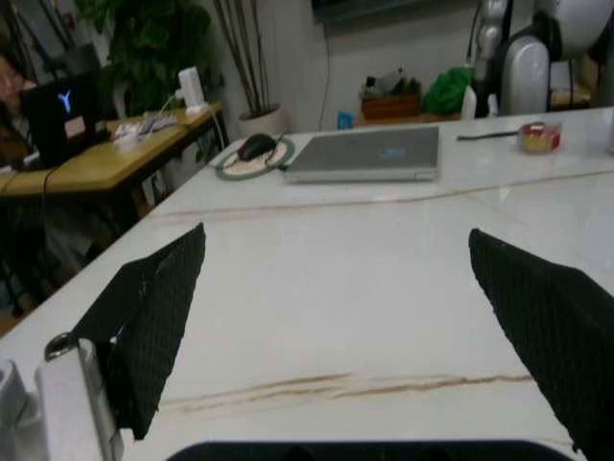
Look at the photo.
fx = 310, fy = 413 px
### For this image, determine the depth of the spot at (232, 73).
Along the camera's viewing axis, the spot at (232, 73) is 2.753 m out.

### For this image, determine the depth of the spot at (508, 363).
Along the camera's viewing axis, the spot at (508, 363) is 0.293 m out.

### For this image, determine the depth of the spot at (450, 157).
Along the camera's viewing axis, the spot at (450, 157) is 0.609 m out.

### For this image, determine the depth of the spot at (591, 206).
Along the camera's viewing axis, the spot at (591, 206) is 0.423 m out.

### For this image, determine the depth of the spot at (96, 195).
Along the camera's viewing axis, the spot at (96, 195) is 1.139 m out.

### For this image, determine the depth of the spot at (462, 321).
Along the camera's viewing axis, the spot at (462, 321) is 0.338 m out.

